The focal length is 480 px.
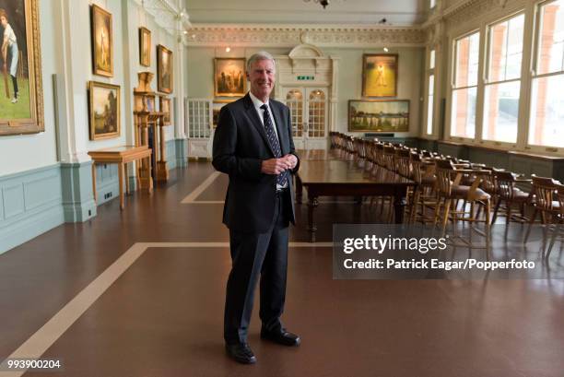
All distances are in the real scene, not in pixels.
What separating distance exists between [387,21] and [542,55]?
901 centimetres

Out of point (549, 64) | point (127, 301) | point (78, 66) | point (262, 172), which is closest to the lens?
point (262, 172)

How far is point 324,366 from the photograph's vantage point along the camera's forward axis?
3172mm

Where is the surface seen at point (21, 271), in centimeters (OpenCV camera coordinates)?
(-282, 90, 517)

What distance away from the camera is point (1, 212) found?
596cm

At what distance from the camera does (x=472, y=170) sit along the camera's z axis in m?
6.09

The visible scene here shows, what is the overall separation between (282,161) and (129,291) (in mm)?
2454

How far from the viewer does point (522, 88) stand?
35.2ft

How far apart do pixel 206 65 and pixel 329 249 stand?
14.0 meters

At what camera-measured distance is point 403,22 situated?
18281 millimetres

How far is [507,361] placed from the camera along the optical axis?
10.7ft

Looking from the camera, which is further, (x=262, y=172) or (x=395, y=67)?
(x=395, y=67)

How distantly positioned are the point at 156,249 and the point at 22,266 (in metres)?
1.51

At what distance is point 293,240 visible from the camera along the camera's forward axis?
659cm

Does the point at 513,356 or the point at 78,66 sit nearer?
the point at 513,356

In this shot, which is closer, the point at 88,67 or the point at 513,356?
the point at 513,356

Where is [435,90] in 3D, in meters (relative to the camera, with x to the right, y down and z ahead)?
(5.34, -3.40, 16.61)

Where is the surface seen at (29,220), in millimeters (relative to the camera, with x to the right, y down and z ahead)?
(-3469, 444, 6570)

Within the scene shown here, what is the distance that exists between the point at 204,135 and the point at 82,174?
35.5 ft

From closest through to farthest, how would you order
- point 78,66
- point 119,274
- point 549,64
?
1. point 119,274
2. point 78,66
3. point 549,64

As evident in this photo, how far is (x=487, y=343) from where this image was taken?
354 centimetres

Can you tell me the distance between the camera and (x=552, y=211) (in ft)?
19.0

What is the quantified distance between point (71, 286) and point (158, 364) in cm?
198
